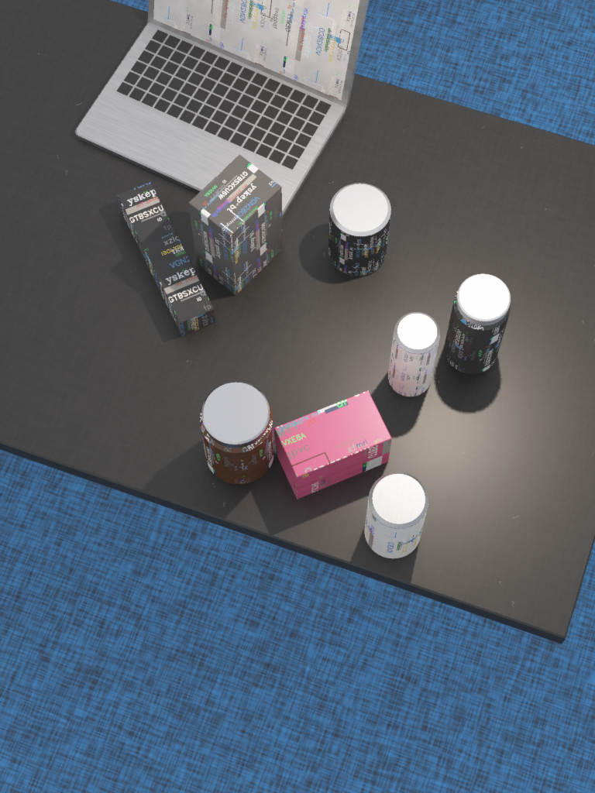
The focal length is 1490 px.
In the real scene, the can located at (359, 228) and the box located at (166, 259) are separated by 0.8 ft, point to point.
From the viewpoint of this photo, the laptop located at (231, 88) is 6.5 ft away.
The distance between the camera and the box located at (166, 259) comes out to 6.1 ft.
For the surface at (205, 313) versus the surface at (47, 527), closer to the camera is the surface at (205, 313).
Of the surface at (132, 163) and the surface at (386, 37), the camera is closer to the surface at (132, 163).
